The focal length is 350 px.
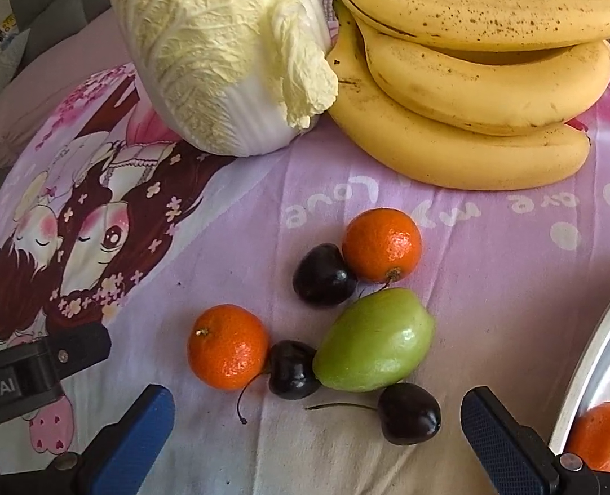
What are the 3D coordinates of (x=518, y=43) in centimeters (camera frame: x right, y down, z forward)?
(10.4, -10.6, 12.7)

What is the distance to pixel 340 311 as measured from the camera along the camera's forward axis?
16.6 cm

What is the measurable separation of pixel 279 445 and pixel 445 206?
151mm

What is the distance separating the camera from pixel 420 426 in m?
0.118

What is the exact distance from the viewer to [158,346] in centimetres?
18.6

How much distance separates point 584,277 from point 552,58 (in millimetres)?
119

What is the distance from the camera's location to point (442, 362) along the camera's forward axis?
142 mm

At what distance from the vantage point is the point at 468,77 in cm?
13.9

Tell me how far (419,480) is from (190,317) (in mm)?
147

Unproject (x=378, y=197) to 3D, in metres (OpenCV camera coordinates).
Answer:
(0.041, -0.029, 0.190)

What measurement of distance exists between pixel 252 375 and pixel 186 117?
144mm

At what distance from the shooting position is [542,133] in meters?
0.155

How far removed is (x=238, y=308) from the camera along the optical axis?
15.8 cm

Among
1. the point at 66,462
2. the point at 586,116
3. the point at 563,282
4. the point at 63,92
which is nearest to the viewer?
the point at 66,462

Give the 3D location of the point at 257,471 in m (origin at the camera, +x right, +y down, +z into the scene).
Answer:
(-0.024, 0.106, 0.139)

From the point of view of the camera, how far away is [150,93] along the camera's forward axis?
0.579ft

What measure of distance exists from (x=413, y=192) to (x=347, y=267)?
0.066 metres

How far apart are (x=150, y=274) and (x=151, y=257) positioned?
0.013 meters

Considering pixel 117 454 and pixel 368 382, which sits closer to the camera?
pixel 117 454

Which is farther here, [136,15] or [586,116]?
[586,116]

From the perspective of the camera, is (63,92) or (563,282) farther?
(63,92)

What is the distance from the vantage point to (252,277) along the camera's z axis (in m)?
0.187

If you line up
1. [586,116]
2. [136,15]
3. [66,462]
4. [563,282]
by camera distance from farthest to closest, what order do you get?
1. [586,116]
2. [563,282]
3. [136,15]
4. [66,462]
